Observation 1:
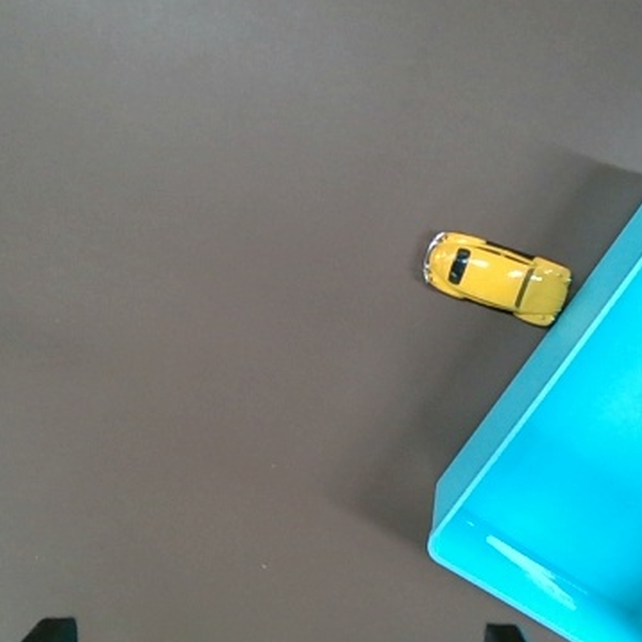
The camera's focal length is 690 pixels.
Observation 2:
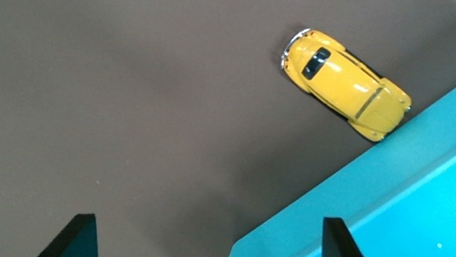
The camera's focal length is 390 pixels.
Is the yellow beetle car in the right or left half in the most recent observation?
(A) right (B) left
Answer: A
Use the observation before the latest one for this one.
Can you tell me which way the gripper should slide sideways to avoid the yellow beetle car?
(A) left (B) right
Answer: A
